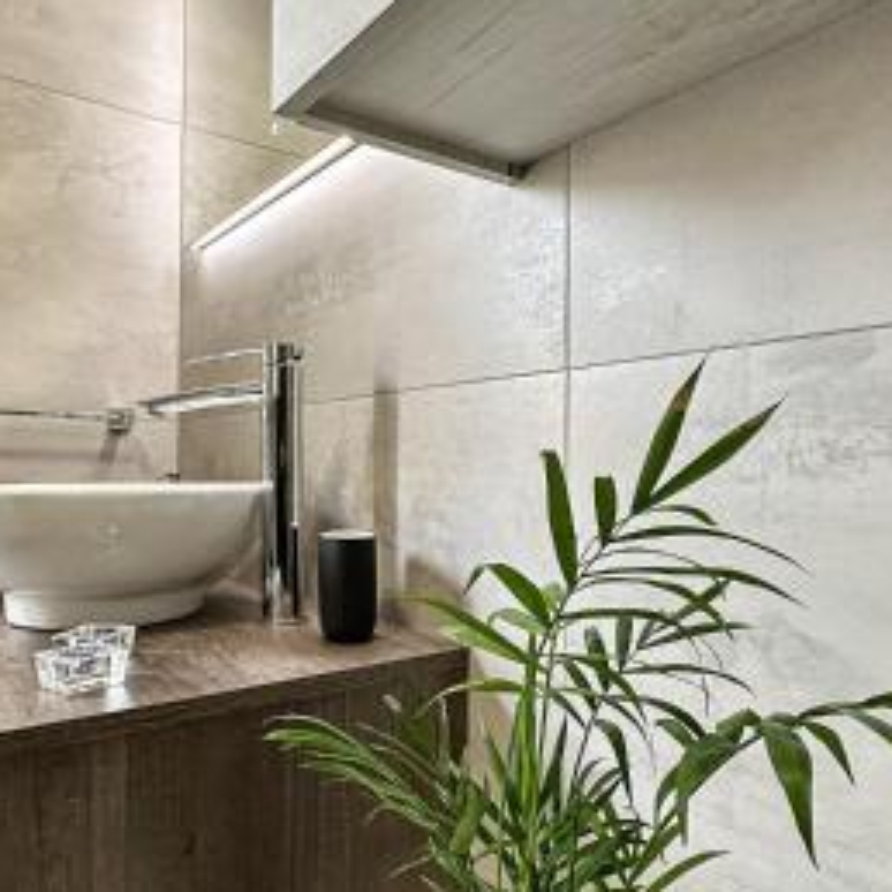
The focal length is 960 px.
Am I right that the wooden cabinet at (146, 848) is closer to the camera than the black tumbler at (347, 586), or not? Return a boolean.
true
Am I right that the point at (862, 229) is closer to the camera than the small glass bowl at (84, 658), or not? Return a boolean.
true
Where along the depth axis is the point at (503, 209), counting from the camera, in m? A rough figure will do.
about 0.87 metres
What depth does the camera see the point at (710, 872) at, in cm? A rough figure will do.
about 71 centimetres
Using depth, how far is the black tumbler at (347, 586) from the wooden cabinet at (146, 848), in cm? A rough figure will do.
about 30 centimetres
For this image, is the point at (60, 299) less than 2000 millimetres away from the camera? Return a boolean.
true
